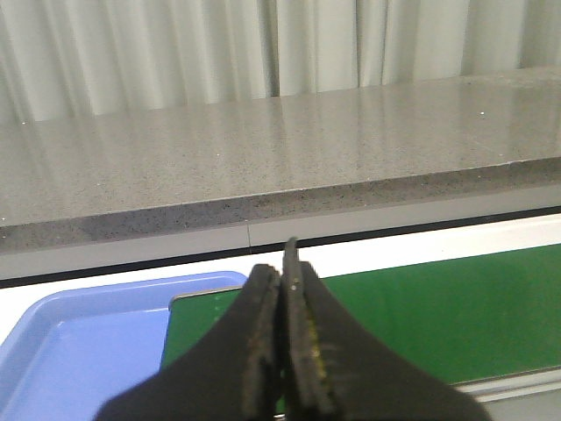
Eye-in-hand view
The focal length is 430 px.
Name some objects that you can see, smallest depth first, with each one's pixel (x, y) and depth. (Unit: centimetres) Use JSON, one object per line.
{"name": "green mat", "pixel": [470, 318], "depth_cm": 37.6}
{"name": "blue plastic tray", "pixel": [70, 353], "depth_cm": 47.4}
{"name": "white curtain", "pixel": [59, 58], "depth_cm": 110.2}

